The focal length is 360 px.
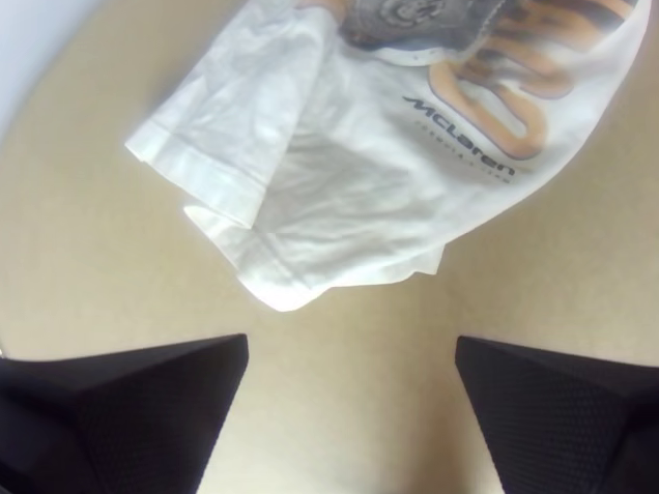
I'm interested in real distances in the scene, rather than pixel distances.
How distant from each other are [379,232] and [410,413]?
0.14 meters

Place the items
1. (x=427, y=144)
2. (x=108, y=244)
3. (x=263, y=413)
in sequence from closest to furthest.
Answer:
(x=427, y=144) → (x=263, y=413) → (x=108, y=244)

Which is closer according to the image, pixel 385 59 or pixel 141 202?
pixel 385 59

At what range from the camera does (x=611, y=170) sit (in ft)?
0.73

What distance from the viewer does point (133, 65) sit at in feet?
0.97

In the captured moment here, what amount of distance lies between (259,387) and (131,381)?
213 mm

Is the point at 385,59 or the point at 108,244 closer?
the point at 385,59

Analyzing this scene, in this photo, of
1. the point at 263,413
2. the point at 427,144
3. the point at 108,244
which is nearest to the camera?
the point at 427,144

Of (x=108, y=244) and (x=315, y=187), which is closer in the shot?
(x=315, y=187)

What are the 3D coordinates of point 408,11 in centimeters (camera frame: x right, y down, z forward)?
(6.4, -20.1, 25.2)

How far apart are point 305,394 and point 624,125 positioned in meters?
0.35

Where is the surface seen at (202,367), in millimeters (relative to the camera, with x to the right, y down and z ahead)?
(-32, 30, 81)

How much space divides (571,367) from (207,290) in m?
0.25

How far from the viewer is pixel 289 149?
0.26 meters

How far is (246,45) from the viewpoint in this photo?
24.1 centimetres

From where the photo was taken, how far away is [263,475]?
246 millimetres

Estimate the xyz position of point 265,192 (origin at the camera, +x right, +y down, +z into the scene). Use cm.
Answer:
(-4.2, -3.6, 23.1)

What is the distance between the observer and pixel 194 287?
264mm

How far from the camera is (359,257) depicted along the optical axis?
20.7 cm

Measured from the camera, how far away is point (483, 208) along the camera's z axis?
19.9 cm

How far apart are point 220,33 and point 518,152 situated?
0.26 m

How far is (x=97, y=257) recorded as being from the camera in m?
0.28

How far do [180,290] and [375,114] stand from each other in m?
0.20
